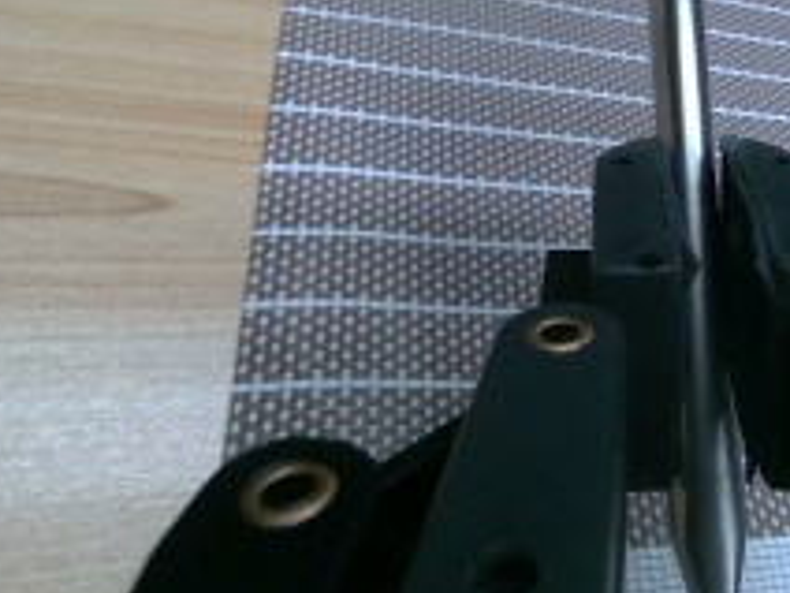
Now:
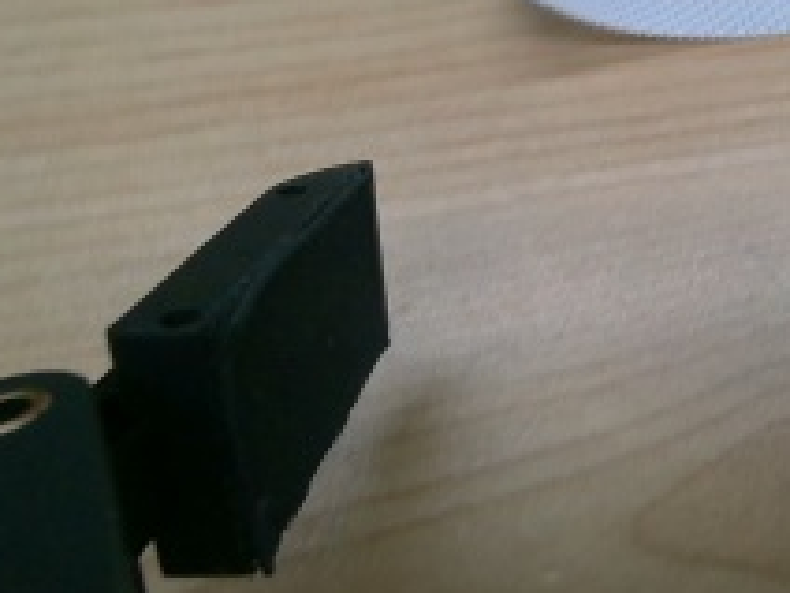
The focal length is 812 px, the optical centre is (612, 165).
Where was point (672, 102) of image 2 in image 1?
out of view
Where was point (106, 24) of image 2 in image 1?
out of view
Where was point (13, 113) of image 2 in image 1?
out of view
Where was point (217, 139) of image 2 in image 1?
out of view
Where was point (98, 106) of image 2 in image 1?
out of view
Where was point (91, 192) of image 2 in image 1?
out of view
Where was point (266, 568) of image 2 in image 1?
on the gripper
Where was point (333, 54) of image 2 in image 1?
out of view
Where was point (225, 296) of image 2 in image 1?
on the gripper
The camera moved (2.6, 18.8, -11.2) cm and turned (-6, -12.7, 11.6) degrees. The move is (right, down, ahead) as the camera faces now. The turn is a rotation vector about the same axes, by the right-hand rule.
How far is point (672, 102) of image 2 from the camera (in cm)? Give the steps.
In image 1: out of view, so can't triangulate
Depth by eye ≈ 14.0 cm
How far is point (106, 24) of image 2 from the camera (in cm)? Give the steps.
In image 1: out of view, so can't triangulate
Depth by eye ≈ 14.5 cm
